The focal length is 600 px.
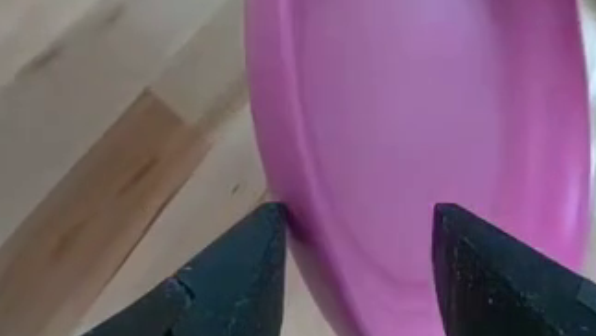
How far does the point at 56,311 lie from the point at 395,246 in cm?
15.2

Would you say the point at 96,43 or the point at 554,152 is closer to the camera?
the point at 554,152

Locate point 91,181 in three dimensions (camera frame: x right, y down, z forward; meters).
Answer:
(-0.091, 0.006, 0.266)

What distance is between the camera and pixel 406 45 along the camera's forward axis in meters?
0.19

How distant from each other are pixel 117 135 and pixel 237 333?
0.745 feet

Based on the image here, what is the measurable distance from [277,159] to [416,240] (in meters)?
0.08

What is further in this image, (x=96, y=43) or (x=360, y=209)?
(x=96, y=43)

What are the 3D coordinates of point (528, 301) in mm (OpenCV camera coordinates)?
(27, 16, 70)

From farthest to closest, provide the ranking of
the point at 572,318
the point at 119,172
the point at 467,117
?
the point at 119,172
the point at 467,117
the point at 572,318

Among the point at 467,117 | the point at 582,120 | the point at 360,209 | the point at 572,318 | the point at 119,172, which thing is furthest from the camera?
the point at 119,172

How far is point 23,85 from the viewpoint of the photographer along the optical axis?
0.26 metres

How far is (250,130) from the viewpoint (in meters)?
0.32

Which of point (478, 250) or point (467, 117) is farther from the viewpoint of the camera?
point (467, 117)

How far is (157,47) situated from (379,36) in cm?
14.8

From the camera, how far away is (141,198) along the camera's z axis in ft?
0.91

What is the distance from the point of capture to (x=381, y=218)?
0.565 ft

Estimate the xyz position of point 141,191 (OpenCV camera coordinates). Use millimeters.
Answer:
(-72, 10, 278)

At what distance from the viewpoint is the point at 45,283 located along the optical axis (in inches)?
9.82

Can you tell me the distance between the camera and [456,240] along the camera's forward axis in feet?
0.30

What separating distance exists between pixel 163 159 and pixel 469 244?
0.22m

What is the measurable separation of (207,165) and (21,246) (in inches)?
3.59

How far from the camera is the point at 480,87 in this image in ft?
0.73

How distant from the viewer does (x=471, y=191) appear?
0.21m
